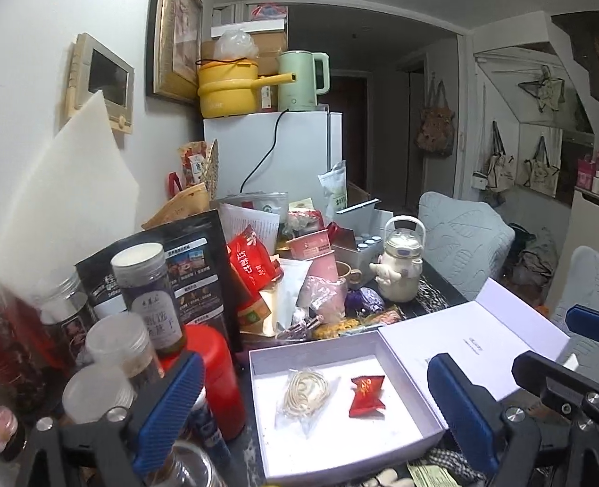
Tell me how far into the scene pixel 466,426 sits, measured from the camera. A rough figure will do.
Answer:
7 centimetres
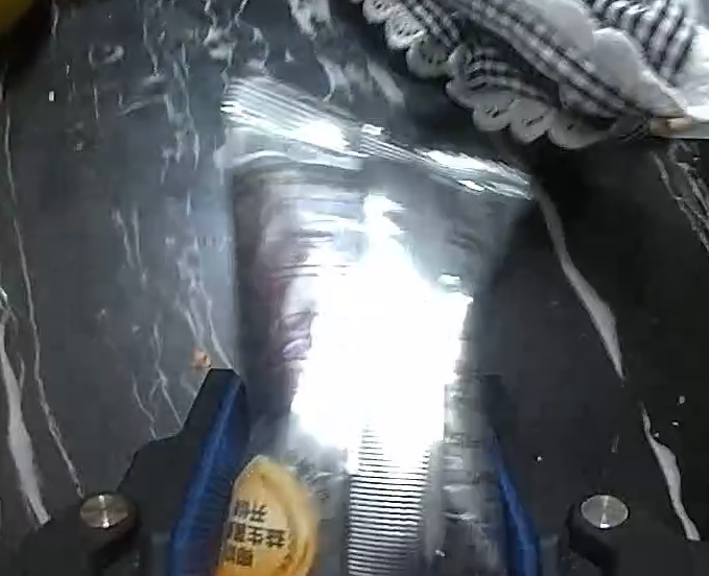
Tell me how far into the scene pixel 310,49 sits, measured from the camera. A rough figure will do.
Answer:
18 centimetres
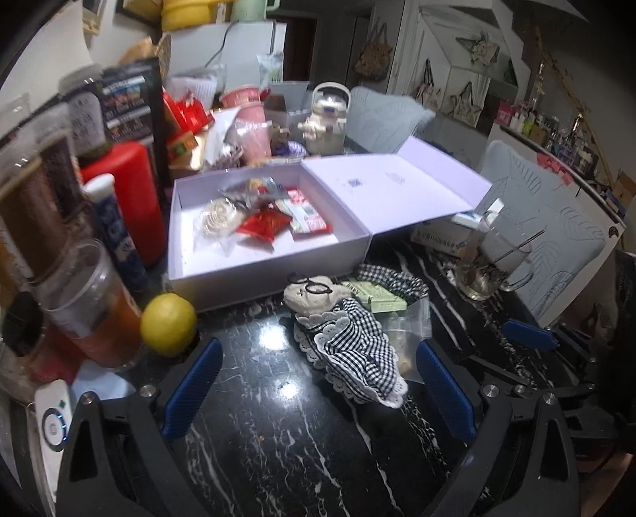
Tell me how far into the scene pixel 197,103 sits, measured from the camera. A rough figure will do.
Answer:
38 centimetres
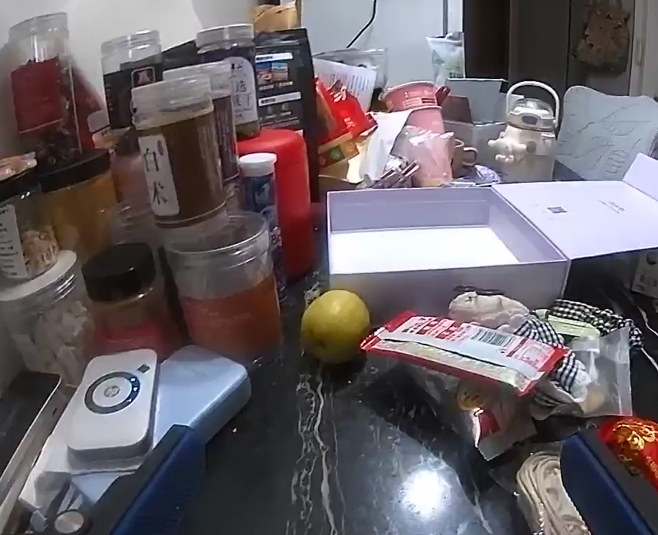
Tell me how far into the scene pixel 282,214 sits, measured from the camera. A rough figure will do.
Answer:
43 centimetres
